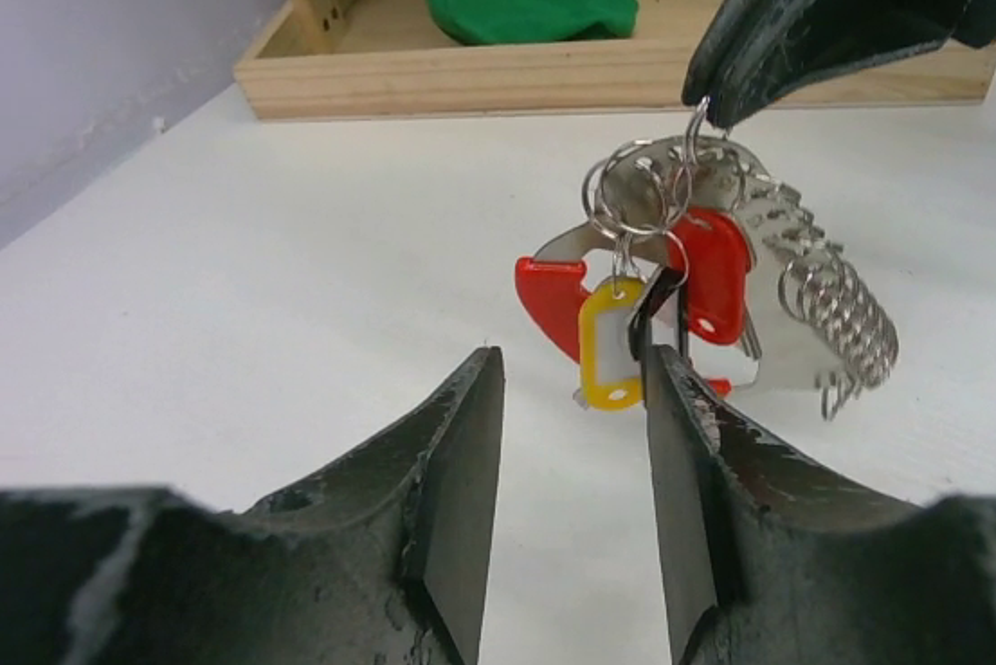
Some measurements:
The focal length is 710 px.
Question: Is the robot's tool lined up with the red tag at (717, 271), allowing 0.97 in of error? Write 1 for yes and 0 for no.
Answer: 0

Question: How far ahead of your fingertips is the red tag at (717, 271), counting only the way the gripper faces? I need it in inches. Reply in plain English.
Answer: The red tag at (717, 271) is 1.2 in ahead.

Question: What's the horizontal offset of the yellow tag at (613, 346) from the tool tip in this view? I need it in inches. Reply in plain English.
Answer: Roughly 0.4 in right.

